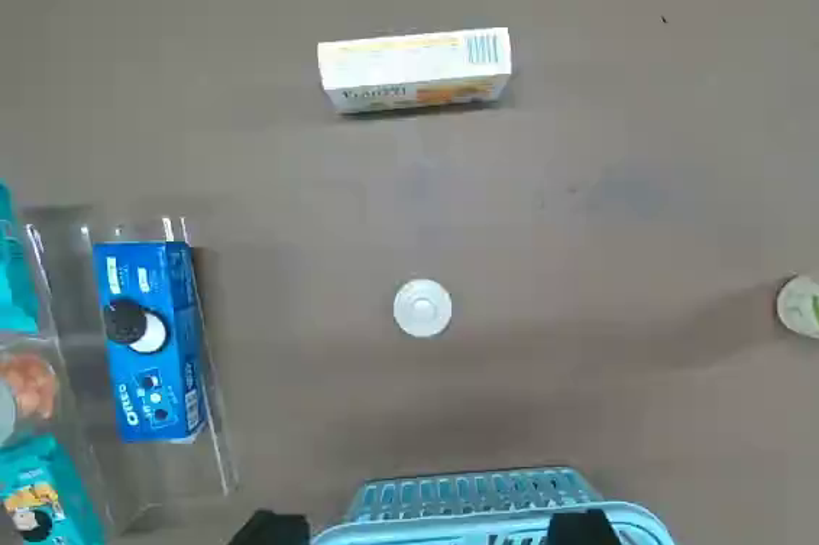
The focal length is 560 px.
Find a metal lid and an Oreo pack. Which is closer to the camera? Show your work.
Metal lid: at (420, 307), depth ≈ 57.5 cm
Oreo pack: at (145, 340), depth ≈ 48.3 cm
Depths: 48.3 < 57.5
Closer to the camera: Oreo pack
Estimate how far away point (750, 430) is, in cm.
63.9
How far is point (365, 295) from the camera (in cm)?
57.6
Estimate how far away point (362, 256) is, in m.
0.569
